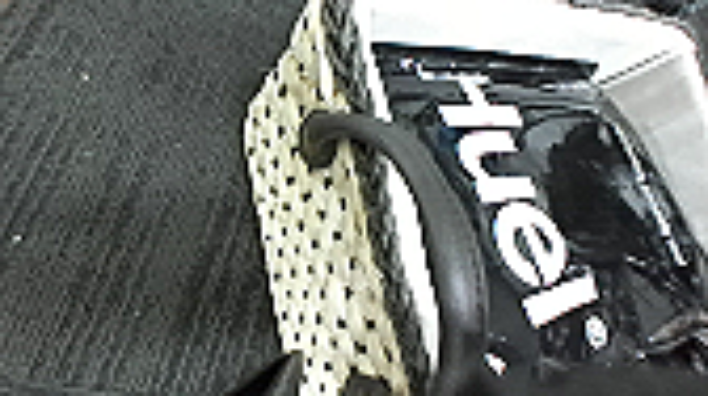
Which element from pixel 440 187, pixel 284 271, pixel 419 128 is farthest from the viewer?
pixel 284 271

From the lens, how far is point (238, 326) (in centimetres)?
28.2

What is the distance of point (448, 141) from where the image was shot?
218mm

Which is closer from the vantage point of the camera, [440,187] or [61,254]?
[440,187]

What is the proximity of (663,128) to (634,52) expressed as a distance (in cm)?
7.8

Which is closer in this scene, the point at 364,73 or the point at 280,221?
the point at 364,73

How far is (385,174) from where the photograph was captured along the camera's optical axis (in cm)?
16.2

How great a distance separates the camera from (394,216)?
15.9 centimetres

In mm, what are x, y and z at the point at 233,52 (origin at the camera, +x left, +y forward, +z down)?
(99, 323, -134)

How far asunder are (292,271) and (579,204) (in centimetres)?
19.4

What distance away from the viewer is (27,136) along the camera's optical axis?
0.799ft

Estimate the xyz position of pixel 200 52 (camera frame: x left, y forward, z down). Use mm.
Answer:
(122, 309, -128)

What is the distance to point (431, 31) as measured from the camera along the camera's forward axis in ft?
0.78

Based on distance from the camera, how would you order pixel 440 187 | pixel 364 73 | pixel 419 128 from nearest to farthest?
pixel 440 187
pixel 364 73
pixel 419 128

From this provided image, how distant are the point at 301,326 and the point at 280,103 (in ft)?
0.47

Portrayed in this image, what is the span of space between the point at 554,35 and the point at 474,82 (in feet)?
0.30

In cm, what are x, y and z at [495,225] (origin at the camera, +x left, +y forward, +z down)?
(-7.8, 20.3, 0.9)

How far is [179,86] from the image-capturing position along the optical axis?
0.970 feet

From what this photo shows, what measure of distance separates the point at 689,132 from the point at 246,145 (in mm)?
395

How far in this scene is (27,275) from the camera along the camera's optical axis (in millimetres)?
230

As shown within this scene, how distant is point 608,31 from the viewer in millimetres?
302

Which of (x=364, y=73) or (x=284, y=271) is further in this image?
(x=284, y=271)

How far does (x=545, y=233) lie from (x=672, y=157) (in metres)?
0.25
